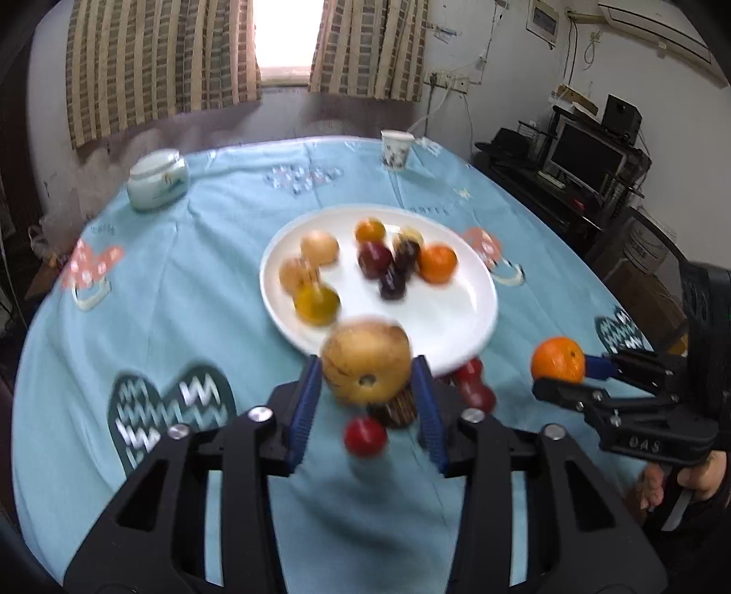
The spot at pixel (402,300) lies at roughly 305 millimetres from the camera.
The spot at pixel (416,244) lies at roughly 301 millimetres from the camera.
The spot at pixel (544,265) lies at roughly 389 millimetres from the camera.
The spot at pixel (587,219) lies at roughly 789 millimetres from the camera.
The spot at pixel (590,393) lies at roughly 121 millimetres from the camera.
